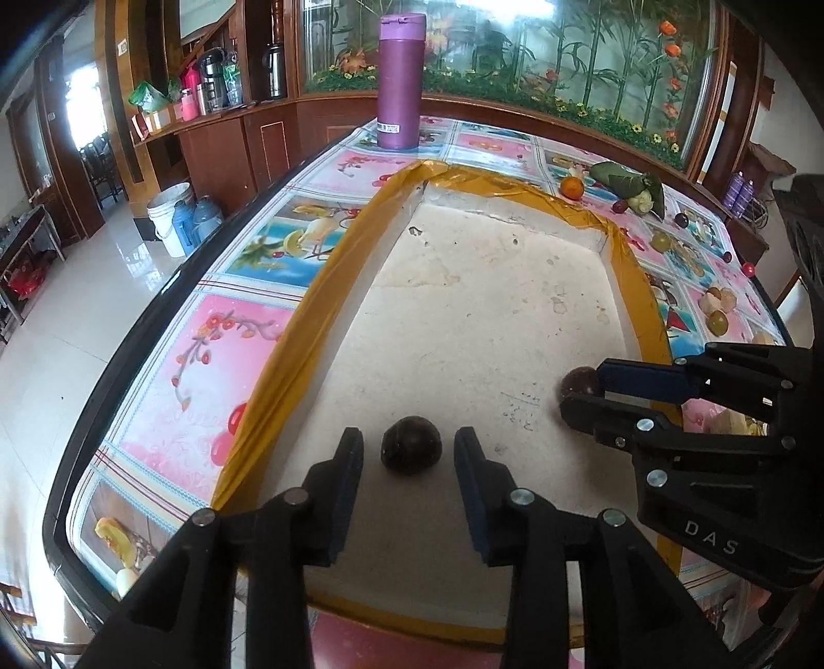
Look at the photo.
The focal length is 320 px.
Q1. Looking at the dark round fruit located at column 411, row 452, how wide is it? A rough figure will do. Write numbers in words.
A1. Three centimetres.

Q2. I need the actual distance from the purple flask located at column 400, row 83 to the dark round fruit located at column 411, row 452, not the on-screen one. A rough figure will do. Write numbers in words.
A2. Forty-four centimetres.

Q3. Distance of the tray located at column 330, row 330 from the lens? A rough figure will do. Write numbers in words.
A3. Fifteen centimetres.

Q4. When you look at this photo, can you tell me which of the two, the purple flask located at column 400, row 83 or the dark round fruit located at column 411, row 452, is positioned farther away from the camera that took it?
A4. The purple flask.

